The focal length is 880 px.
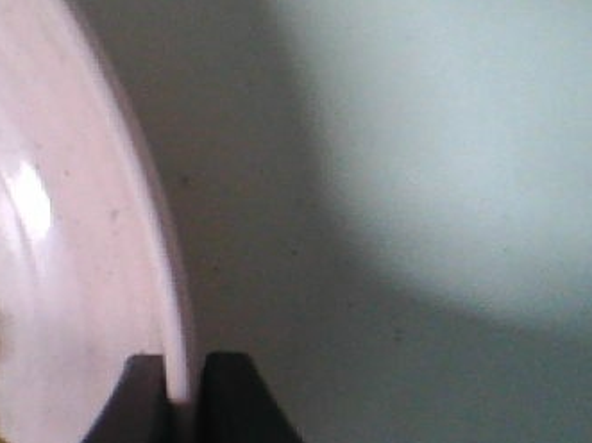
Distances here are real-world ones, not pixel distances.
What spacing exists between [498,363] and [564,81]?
0.05 meters

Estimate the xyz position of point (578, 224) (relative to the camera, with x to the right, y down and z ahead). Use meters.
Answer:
(0.043, 0.000, 0.143)

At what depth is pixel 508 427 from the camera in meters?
0.15

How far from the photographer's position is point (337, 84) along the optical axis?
0.510 ft

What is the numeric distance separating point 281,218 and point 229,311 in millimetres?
20

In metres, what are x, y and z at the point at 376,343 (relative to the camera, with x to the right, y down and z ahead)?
(0.013, 0.021, 0.154)

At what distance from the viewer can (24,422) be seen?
149 mm

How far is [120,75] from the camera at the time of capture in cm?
16.1

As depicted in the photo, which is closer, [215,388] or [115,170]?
[215,388]

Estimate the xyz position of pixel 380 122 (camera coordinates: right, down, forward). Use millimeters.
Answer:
(14, -17, 153)

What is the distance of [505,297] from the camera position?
0.15m

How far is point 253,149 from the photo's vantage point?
161 mm

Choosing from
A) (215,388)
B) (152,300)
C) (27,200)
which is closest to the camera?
(215,388)

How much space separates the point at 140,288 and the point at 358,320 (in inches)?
1.68

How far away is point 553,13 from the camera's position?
143 millimetres

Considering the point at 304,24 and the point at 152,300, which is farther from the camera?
the point at 304,24

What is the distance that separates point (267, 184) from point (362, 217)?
18 mm

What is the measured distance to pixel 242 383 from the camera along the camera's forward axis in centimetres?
10.7

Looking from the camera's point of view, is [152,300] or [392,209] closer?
[152,300]

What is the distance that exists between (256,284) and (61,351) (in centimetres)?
3.7

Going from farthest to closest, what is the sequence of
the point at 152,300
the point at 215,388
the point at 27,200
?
the point at 27,200 > the point at 152,300 > the point at 215,388

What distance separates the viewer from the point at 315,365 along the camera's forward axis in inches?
6.21

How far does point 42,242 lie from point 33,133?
0.02 meters
